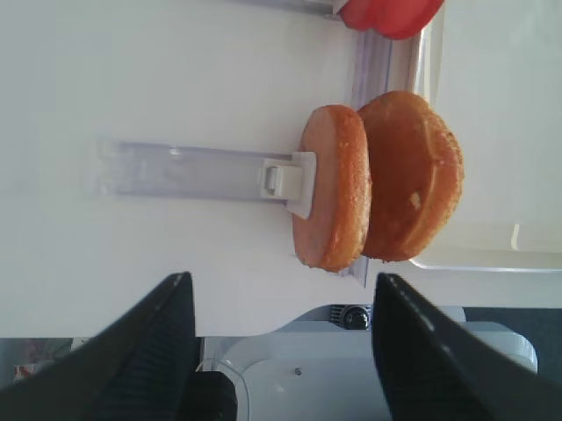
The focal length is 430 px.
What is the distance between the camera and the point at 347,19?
0.858ft

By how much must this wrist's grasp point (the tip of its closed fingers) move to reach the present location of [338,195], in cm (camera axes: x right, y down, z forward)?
(2.6, -2.6, 8.0)

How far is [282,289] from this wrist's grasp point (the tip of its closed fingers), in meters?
0.187

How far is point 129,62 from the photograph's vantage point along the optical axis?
10.49 inches

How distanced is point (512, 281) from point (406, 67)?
190mm

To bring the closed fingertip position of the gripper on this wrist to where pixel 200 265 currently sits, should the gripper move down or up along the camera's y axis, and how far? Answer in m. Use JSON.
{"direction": "down", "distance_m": 0.022}

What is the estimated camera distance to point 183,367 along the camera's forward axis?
108mm

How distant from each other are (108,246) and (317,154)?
0.147m

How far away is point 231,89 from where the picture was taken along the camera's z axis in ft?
0.921

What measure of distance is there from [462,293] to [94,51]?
31.1 centimetres

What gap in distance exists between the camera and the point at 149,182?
27.6 centimetres

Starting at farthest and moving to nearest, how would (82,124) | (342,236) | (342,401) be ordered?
(342,401) > (82,124) > (342,236)

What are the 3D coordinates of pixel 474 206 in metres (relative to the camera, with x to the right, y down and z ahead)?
(0.146, 0.012, 0.328)

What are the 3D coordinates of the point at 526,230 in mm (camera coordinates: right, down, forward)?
(191, 31, 339)

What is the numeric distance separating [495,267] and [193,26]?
0.879ft

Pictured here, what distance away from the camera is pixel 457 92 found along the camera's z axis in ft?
1.029

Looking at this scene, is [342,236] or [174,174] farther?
[174,174]

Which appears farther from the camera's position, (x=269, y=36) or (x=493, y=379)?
(x=269, y=36)

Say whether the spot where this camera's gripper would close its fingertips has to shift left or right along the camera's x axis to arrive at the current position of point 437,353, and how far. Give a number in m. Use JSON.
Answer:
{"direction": "right", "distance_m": 0.027}

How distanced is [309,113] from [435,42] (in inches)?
4.03

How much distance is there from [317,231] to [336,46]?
13.8cm

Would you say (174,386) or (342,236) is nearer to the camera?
(174,386)

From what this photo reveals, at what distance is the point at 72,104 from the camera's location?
0.861ft

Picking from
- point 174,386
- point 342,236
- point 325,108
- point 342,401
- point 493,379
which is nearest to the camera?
point 493,379

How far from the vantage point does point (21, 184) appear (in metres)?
0.262

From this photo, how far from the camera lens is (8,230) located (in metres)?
0.263

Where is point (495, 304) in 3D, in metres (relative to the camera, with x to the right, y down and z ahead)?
(0.169, 0.090, 0.344)
